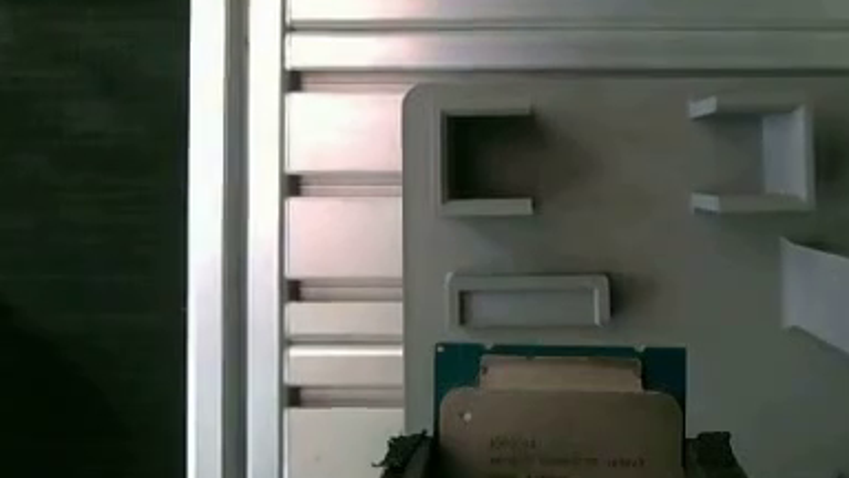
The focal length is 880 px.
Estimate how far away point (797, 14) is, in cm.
33.7
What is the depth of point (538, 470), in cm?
15.0
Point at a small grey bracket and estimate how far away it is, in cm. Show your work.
Location: (480, 299)
Opposite edges: (449, 300), (608, 303)
Size in the image = √((608 - 449)² + (303 - 300)²) = 159 px
True size ≈ 5.7 cm
Distance from the camera = focal length · true size / size in the image = 880 · 5.7 / 159 = 31.5 cm
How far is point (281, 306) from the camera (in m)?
0.33
